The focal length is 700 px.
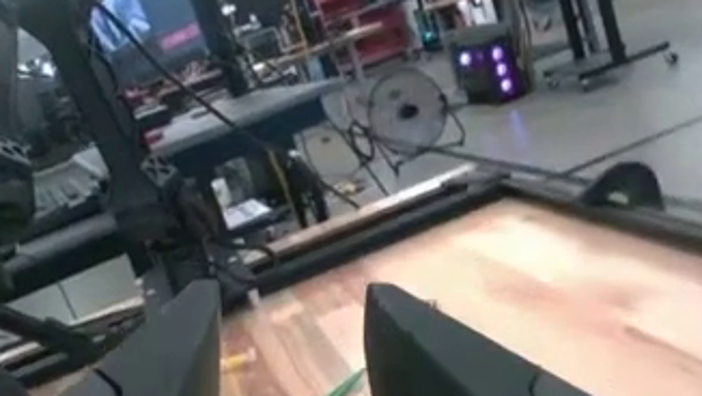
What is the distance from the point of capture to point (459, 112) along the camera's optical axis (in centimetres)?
563.2

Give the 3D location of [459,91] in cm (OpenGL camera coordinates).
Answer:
(81.0, 82.6, -562.9)

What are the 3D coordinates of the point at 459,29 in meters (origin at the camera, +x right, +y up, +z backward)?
(0.796, 1.286, -5.514)

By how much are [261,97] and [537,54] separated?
190.55 inches

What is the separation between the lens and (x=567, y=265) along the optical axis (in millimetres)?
624

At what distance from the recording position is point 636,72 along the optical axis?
17.355 ft

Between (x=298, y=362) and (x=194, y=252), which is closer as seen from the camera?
(x=298, y=362)

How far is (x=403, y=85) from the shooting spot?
5086 millimetres

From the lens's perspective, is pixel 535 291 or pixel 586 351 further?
pixel 535 291

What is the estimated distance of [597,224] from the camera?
0.684 metres

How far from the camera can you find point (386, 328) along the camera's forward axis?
95mm

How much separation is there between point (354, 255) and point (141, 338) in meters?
0.714

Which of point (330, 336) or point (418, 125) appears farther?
point (418, 125)

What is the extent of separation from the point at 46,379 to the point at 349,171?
161.46 inches

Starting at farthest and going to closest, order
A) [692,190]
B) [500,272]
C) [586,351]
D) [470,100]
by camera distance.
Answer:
[470,100] > [692,190] > [500,272] > [586,351]

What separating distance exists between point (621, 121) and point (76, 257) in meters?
3.816

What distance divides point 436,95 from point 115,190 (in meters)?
4.578

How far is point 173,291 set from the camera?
0.749 m

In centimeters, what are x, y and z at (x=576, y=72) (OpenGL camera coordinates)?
(160.2, 92.0, -543.1)

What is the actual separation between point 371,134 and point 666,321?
437.0 cm

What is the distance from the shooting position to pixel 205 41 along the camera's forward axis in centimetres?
104.0

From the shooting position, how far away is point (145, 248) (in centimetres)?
74.0

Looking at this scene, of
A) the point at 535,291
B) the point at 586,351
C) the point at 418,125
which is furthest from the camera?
the point at 418,125
